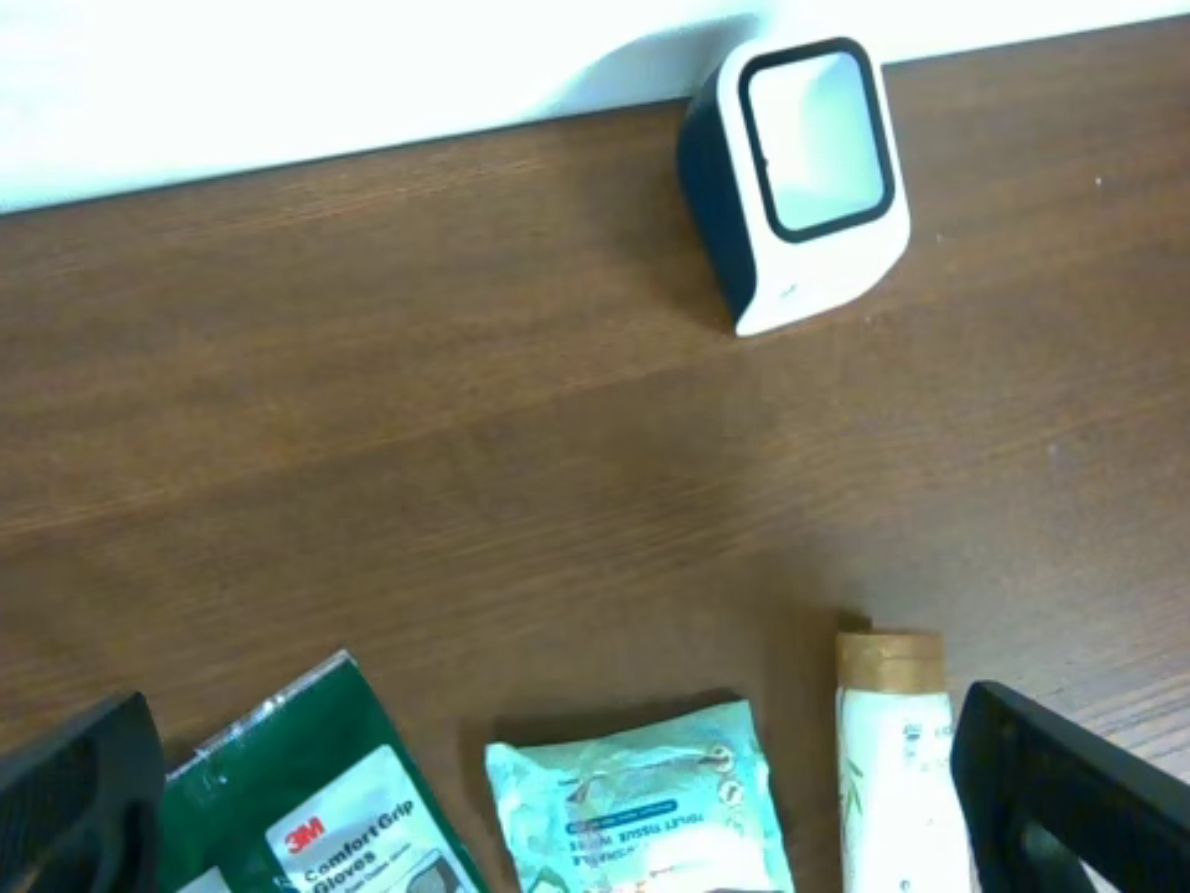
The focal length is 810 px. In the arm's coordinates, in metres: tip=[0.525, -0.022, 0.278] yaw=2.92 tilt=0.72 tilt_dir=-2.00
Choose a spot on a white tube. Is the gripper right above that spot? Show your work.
White tube: pixel (903, 832)
Going straight down, the gripper lands at: (445, 666)
Offset right in the picture ≈ 0.203 m
Offset up in the picture ≈ -0.069 m
Picture right, in the arm's axes = (cos(yaw), sin(yaw)) = (cos(2.92), sin(2.92)) = (-0.976, 0.220)
Picture up, in the arm's axes = (-sin(yaw), cos(yaw)) = (-0.220, -0.976)
Move = offset right × picture right + offset up × picture up = 0.203 × (-0.976, 0.220) + (-0.069) × (-0.220, -0.976) = (-0.183, 0.112) m
Goal = tip + move = (0.525, -0.022) + (-0.183, 0.112) = (0.342, 0.090) m
Distance to move = √((-0.183)² + 0.112²) = 0.215 m
Lined up (within 0.02 m)? 0.215 ≥ 0.02, so no
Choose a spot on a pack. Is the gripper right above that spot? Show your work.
Pack: pixel (298, 809)
Going straight down, the gripper lands at: (445, 666)
Offset right in the picture ≈ -0.058 m
Offset up in the picture ≈ -0.059 m
Picture right, in the arm's axes = (cos(yaw), sin(yaw)) = (cos(2.92), sin(2.92)) = (-0.976, 0.220)
Picture up, in the arm's axes = (-sin(yaw), cos(yaw)) = (-0.220, -0.976)
Move = offset right × picture right + offset up × picture up = -0.058 × (-0.976, 0.220) + (-0.059) × (-0.220, -0.976) = (0.070, 0.045) m
Goal = tip + move = (0.525, -0.022) + (0.070, 0.045) = (0.595, 0.023) m
Distance to move = √(0.070² + 0.045²) = 0.083 m
Lined up (within 0.02 m)? 0.083 ≥ 0.02, so no
